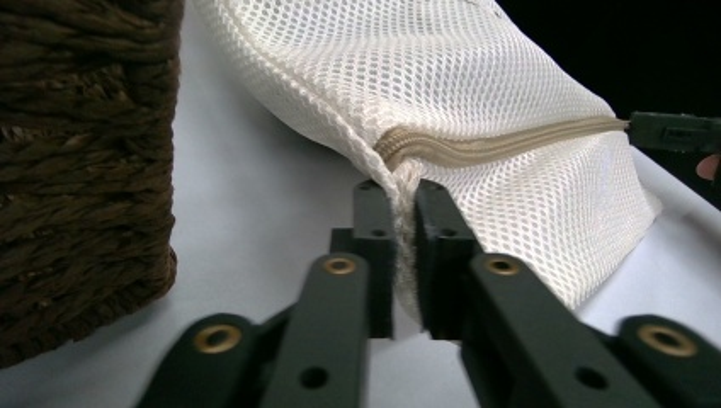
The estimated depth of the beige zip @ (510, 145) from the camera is 16.3 centimetres.
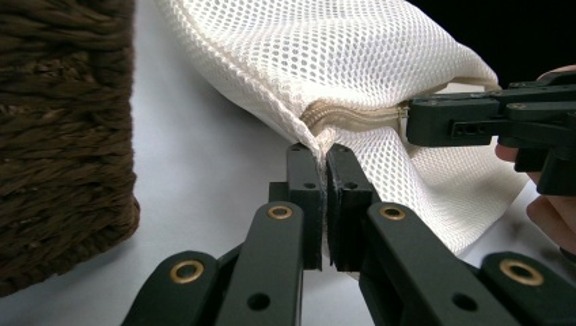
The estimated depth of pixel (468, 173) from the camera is 20.0 centimetres.
